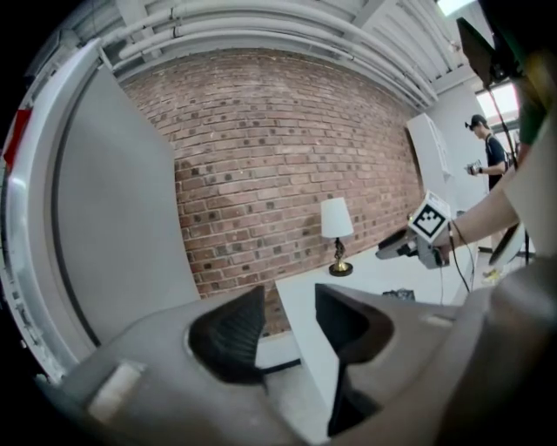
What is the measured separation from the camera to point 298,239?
648mm

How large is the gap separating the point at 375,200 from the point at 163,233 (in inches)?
44.65

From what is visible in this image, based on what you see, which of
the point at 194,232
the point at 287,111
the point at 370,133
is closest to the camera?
the point at 194,232

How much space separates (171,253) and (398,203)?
142.1 centimetres

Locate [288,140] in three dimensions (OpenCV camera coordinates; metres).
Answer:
(0.031, -0.416, 0.647)

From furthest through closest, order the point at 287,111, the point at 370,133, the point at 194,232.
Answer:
the point at 370,133 > the point at 287,111 > the point at 194,232

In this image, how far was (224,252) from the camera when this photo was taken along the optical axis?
22.26 inches

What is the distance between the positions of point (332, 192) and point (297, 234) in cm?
31.2

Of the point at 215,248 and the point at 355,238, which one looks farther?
the point at 355,238

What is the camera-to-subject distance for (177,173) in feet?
1.690

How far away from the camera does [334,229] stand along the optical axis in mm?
536

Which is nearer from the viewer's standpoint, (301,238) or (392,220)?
(301,238)

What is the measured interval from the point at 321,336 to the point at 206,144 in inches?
34.78

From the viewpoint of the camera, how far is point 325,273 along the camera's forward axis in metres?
0.604

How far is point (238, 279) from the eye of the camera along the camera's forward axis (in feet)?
1.894

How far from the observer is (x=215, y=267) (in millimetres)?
553

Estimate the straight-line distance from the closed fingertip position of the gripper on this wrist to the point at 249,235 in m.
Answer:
0.511

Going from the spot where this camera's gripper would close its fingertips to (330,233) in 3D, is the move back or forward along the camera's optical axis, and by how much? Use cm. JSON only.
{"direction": "forward", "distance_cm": 43.6}

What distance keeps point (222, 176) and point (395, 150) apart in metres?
1.372

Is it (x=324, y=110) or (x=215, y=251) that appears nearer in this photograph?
(x=215, y=251)

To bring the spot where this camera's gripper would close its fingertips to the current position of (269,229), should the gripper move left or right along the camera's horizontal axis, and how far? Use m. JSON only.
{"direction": "left", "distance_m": 0.070}

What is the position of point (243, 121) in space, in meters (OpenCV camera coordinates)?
(-0.207, -0.510, 0.589)

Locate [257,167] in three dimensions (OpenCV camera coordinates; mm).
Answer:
(-122, -245, 607)

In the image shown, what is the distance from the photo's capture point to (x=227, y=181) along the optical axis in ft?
1.883

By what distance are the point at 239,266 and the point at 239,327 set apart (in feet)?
1.835

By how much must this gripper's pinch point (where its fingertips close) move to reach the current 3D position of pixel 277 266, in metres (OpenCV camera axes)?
(-0.034, 0.178, 0.512)

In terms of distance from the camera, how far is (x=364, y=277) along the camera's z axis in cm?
49.1
